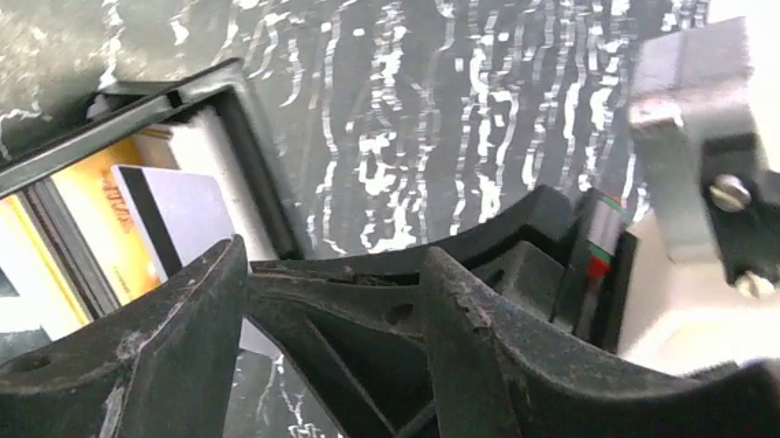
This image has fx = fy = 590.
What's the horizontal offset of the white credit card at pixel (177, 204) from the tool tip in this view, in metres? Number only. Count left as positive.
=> 0.056
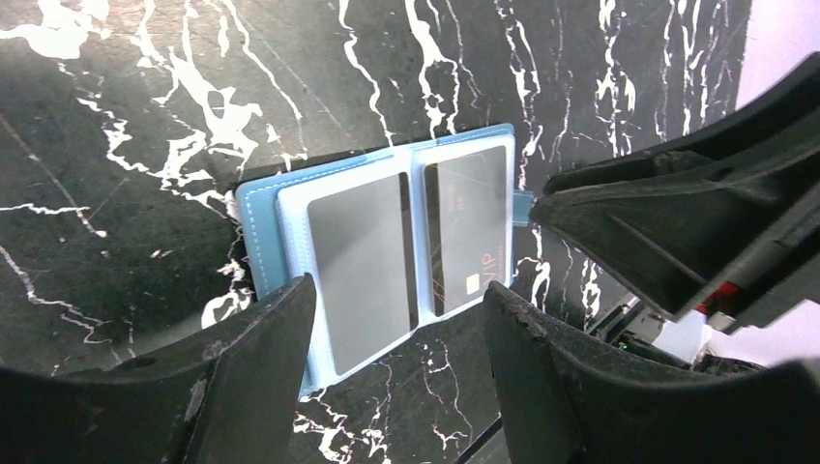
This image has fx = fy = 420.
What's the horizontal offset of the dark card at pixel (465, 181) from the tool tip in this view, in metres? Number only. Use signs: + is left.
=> -0.034
